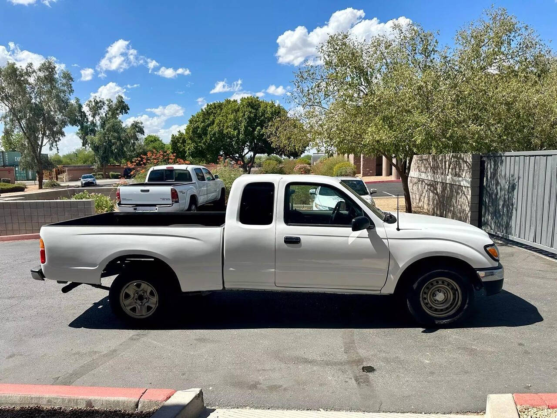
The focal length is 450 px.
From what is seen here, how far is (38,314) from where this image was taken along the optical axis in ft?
20.7

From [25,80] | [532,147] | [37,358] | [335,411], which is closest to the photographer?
[335,411]

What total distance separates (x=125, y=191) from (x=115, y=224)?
5.74 m

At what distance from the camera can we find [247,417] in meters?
3.66

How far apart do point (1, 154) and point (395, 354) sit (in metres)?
82.6

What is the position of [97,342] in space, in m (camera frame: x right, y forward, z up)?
(-2.14, 5.26, -1.57)

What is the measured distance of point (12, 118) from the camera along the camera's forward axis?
125ft

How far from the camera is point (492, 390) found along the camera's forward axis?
4012 mm

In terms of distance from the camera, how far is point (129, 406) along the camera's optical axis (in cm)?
372

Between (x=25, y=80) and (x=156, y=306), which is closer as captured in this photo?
(x=156, y=306)

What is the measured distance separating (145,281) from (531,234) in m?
7.62

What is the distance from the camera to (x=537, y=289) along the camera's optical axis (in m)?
7.04

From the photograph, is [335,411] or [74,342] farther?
[74,342]

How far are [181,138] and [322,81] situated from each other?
49595 millimetres

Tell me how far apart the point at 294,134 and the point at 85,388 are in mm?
13448

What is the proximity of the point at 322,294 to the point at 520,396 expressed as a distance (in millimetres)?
3529

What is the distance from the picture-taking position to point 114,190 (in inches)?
746

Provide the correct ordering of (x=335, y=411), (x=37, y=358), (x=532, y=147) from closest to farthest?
(x=335, y=411) < (x=37, y=358) < (x=532, y=147)

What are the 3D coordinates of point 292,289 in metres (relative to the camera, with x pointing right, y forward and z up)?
(0.18, 5.52, -1.00)

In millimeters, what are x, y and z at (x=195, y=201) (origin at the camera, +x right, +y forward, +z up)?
(-2631, 14070, 240)

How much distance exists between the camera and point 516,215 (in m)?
9.66

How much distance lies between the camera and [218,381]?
4289 millimetres

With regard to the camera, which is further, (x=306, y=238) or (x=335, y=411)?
(x=306, y=238)
